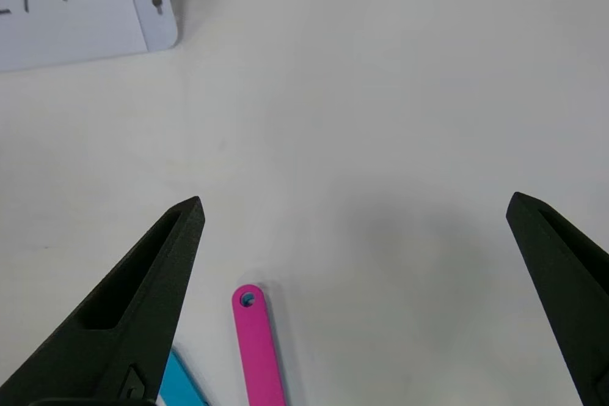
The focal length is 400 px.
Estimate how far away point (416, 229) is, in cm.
27.0
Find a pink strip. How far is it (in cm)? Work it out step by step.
Pixel: (253, 321)
Edge pixels: (243, 364), (277, 358)
Size in the image = √((277 - 243)² + (364 - 358)²) = 35 px
Real size ≈ 2.0 cm
Distance from the camera = focal length × real size / size in the image = 400 × 2.0 / 35 = 22.9 cm
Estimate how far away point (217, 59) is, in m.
0.332
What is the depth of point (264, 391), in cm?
22.6
